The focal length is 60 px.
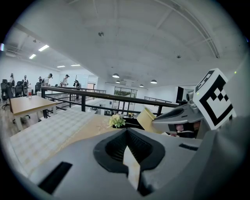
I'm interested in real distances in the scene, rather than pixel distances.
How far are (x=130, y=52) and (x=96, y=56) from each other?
2156 mm

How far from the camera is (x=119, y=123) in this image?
52.1 centimetres

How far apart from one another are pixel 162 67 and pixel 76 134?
5275 millimetres

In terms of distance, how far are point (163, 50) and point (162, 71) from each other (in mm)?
2370

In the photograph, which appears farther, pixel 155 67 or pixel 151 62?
pixel 155 67

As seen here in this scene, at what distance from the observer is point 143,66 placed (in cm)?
429.3

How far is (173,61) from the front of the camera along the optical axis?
2707 millimetres

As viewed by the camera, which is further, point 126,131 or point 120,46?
point 120,46

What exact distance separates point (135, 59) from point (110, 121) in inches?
172.53

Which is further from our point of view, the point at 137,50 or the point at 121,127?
the point at 137,50

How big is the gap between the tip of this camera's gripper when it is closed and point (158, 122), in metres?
0.077

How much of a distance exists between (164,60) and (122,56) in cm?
276.2

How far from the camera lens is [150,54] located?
9.364ft

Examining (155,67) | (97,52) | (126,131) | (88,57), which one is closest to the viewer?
(126,131)

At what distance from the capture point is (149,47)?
2336mm

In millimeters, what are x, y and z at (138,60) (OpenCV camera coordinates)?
(896, -2735, 3665)

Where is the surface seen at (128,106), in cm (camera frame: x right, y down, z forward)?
(48.3, 102.7, 830.1)

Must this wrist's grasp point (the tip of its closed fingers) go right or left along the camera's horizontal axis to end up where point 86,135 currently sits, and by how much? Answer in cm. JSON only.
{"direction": "left", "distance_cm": 28.2}

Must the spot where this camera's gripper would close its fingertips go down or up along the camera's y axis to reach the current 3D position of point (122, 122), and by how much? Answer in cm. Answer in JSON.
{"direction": "down", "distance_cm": 16.4}

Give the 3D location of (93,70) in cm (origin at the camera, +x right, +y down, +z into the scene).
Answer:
(-231.4, -204.8, 365.6)

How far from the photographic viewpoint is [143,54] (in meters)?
2.974

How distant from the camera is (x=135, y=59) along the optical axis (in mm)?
3688

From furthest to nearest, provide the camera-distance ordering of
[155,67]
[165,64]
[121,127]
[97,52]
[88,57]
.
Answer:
[155,67], [165,64], [97,52], [88,57], [121,127]

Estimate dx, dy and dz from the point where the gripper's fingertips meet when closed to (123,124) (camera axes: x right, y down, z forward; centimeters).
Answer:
(-3.0, 17.3, 39.5)

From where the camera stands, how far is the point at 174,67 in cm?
320.6

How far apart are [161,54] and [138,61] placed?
5.494ft
